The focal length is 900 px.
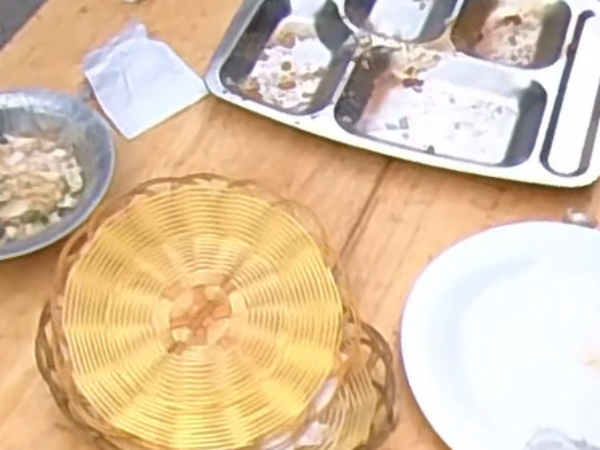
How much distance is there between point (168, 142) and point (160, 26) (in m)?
0.178

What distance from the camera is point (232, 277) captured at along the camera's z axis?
641 mm

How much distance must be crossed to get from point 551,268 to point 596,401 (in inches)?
4.30

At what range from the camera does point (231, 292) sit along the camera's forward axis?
637 mm

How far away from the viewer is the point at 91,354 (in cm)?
61.0

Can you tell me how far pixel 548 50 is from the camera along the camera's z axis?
84.7 centimetres

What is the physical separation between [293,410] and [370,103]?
1.053 ft

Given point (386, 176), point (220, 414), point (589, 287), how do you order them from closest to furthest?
point (220, 414)
point (589, 287)
point (386, 176)

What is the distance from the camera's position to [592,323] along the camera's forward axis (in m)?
0.659

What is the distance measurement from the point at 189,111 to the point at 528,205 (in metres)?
0.306

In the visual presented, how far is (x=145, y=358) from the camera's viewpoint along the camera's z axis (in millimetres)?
617

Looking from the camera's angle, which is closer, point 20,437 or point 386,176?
point 20,437

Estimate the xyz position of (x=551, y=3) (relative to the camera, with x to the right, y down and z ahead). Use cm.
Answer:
(23.8, -21.1, 87.2)

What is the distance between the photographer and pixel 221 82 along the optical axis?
0.817 metres

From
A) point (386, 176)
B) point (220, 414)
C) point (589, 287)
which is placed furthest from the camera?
point (386, 176)

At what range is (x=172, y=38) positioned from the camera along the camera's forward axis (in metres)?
0.890

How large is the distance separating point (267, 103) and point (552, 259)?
0.282 meters

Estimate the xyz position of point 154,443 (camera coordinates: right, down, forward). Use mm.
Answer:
(-94, 142, 582)

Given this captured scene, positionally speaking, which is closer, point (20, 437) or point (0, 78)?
point (20, 437)

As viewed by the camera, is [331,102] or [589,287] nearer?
[589,287]

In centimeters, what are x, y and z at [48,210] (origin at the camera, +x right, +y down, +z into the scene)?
(-20.6, -1.2, 73.2)

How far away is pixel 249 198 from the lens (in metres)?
0.664

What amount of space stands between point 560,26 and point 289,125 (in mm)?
272
